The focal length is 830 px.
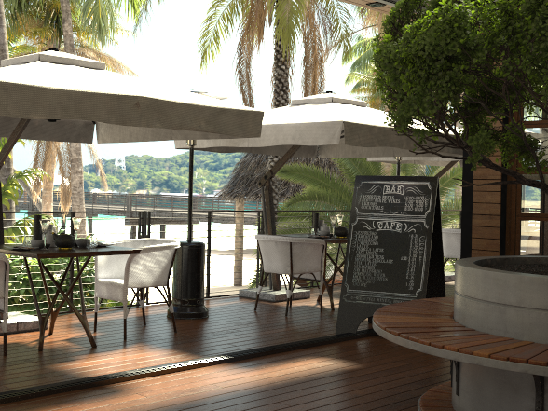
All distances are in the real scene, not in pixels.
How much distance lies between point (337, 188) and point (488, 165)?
1114 cm

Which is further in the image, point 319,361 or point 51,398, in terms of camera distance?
point 319,361

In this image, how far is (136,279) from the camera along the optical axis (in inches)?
268

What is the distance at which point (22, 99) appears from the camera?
16.7 ft

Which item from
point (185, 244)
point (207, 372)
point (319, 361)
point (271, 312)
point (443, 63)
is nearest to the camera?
point (443, 63)

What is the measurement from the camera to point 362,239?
7292 mm

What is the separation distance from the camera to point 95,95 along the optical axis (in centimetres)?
546

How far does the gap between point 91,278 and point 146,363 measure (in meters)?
7.60

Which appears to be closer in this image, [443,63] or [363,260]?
[443,63]

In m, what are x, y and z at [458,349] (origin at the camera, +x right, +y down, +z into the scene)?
(0.87, 0.68, 3.90)

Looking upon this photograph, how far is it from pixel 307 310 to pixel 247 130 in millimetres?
2740

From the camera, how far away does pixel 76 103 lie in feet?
17.6

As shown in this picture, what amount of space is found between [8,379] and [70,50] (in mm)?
22222

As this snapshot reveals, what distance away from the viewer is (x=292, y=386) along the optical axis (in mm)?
5285

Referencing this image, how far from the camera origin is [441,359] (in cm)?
624

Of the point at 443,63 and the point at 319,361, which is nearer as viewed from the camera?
the point at 443,63

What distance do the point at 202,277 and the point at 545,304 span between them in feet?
14.4

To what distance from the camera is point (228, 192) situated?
2646 cm

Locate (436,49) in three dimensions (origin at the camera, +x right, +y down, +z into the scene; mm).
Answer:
(736, -705, 3722)

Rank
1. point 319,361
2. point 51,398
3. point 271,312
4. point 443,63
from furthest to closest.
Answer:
point 271,312
point 319,361
point 51,398
point 443,63

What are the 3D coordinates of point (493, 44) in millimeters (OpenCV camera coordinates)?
(966, -709, 3616)

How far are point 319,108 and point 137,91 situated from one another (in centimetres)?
288

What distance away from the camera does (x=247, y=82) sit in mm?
16774
